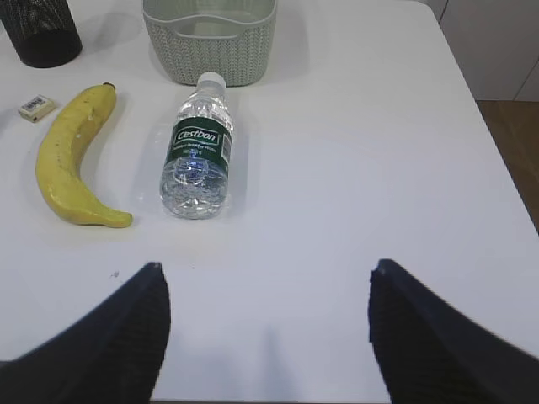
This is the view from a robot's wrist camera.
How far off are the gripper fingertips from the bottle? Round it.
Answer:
approx. 10 in
